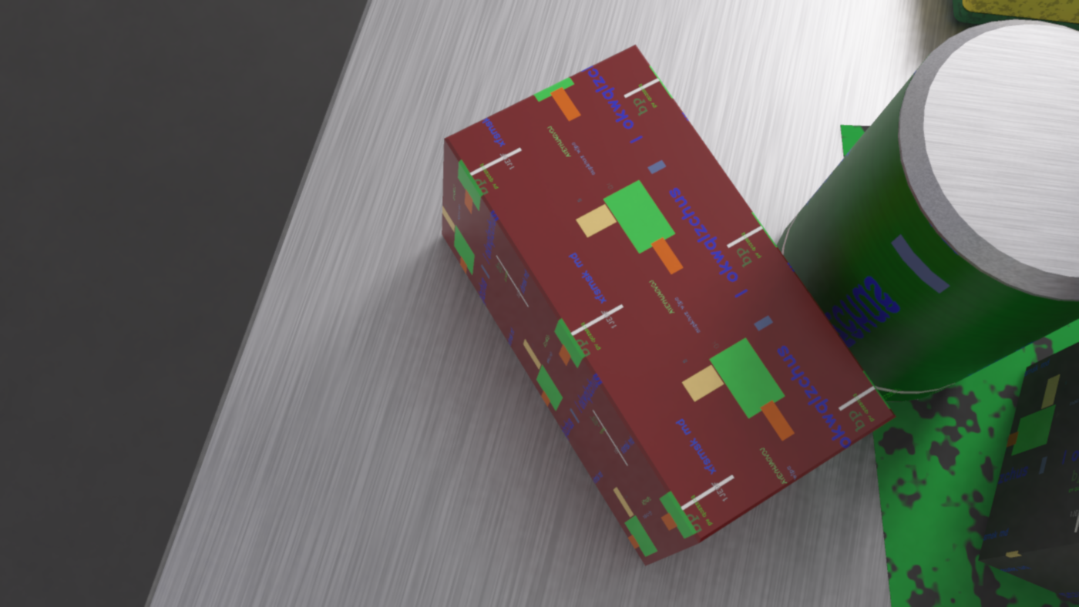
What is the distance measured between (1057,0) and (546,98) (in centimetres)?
20.9

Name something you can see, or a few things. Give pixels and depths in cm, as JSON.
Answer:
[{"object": "can", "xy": [953, 212], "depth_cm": 23.9}]

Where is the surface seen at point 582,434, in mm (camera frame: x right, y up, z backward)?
(12, -38, -304)

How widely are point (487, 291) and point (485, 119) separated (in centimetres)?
6.2

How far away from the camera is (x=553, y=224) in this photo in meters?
0.27

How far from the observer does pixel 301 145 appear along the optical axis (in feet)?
3.91

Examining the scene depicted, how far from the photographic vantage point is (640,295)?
0.27m

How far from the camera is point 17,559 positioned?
1.02 meters

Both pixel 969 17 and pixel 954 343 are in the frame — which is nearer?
pixel 954 343

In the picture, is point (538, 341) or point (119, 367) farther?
point (119, 367)

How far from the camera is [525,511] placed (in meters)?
0.32

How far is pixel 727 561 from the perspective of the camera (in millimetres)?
319

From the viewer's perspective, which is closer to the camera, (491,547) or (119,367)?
(491,547)

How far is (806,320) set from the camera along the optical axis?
0.27 metres

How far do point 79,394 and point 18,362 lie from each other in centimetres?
7.3

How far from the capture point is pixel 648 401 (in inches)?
10.26

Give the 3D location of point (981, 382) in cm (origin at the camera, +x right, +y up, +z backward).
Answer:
(14.5, -2.6, -34.5)

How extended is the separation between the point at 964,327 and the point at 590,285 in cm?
9.5
